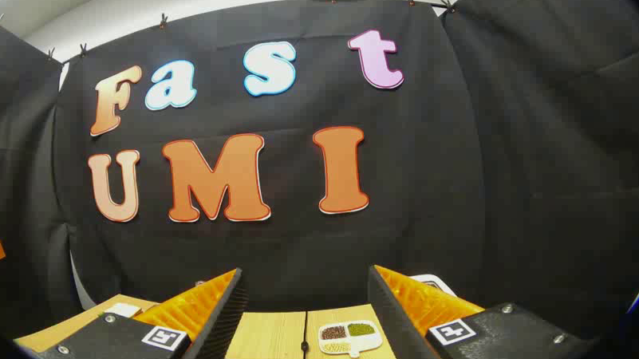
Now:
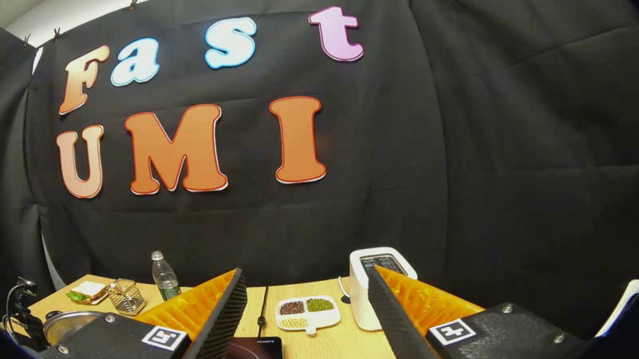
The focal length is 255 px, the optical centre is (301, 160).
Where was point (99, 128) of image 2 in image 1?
[134, 153]
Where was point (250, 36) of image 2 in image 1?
[290, 62]
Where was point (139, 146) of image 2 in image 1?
[178, 174]
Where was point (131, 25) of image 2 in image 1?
[163, 46]
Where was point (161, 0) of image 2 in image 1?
[193, 19]
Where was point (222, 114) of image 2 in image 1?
[264, 144]
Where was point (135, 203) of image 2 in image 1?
[173, 229]
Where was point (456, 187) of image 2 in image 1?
[493, 213]
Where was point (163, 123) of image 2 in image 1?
[204, 151]
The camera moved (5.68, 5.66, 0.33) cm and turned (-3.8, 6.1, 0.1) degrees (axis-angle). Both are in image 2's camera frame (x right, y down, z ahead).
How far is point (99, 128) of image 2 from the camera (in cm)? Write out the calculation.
Match in image 1: (134, 153)
Lens distortion: too large to triangulate
Depth by eye ≈ 74.8 cm
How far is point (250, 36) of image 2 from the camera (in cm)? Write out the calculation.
Match in image 1: (290, 62)
Lens distortion: too large to triangulate
Depth by eye ≈ 85.3 cm
